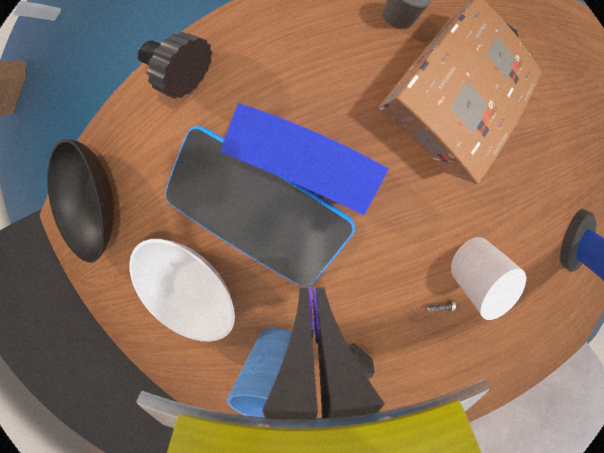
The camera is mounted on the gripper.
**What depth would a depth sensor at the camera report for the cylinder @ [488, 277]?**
Approx. 0.123 metres.

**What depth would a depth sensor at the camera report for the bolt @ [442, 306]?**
Approx. 0.186 metres.

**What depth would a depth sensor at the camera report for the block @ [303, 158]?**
Approx. 0.117 metres.

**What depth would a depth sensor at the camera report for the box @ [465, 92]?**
Approx. 0.087 metres.

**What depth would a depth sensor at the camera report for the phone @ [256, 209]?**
Approx. 0.166 metres.

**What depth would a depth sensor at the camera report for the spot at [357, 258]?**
Approx. 0.182 metres.

